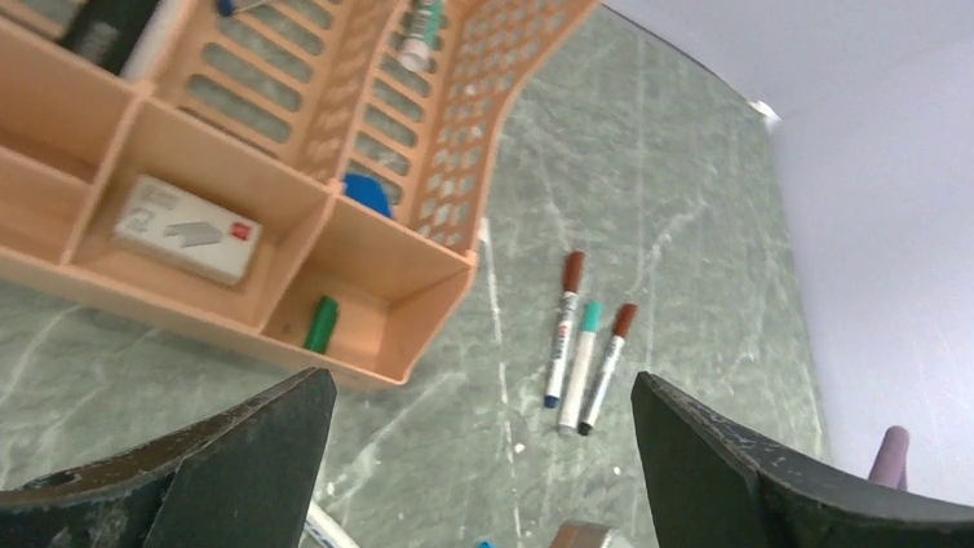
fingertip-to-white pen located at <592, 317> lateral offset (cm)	7.9 right
